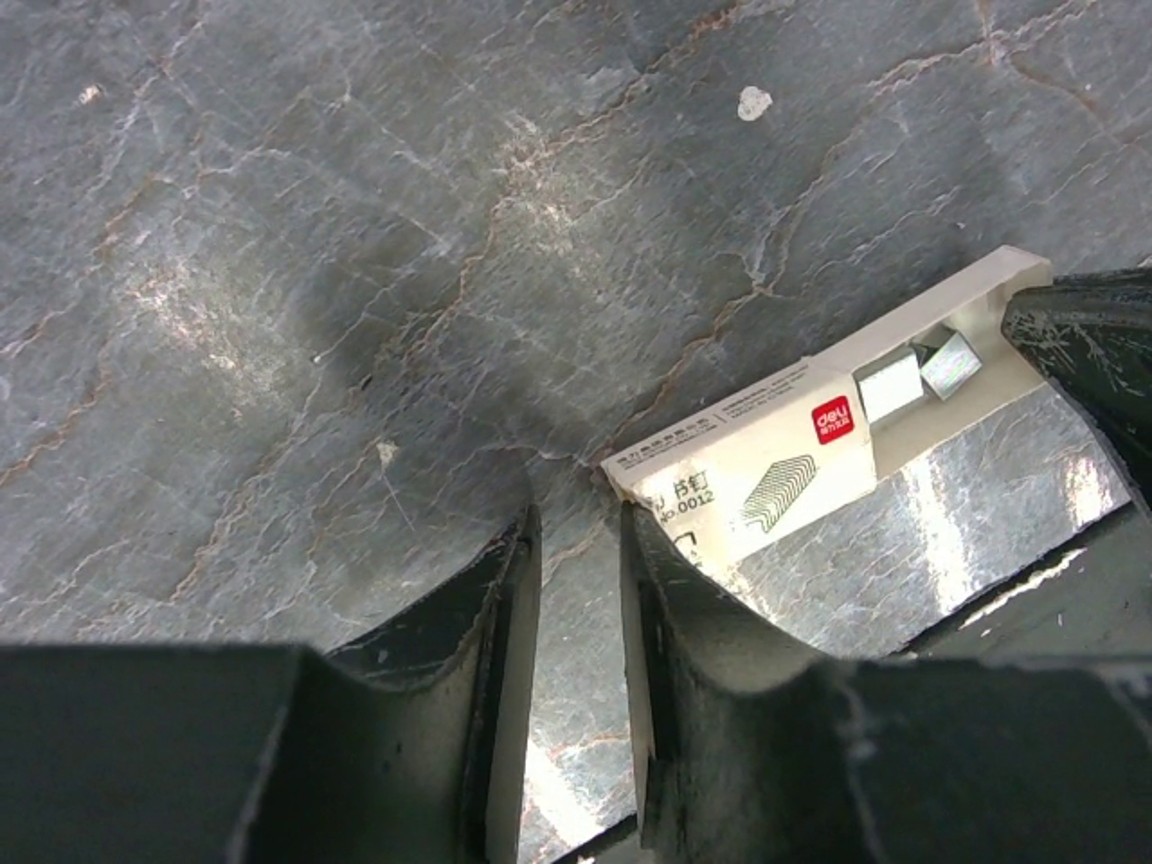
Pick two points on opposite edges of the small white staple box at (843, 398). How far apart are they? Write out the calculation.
Actual size ≈ 3.2 cm
Edges: (819, 353), (886, 476)
Size in the image = √((886 − 819)² + (476 − 353)²) = 140 px
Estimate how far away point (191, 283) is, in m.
0.119
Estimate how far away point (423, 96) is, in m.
0.120
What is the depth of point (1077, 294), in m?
0.137
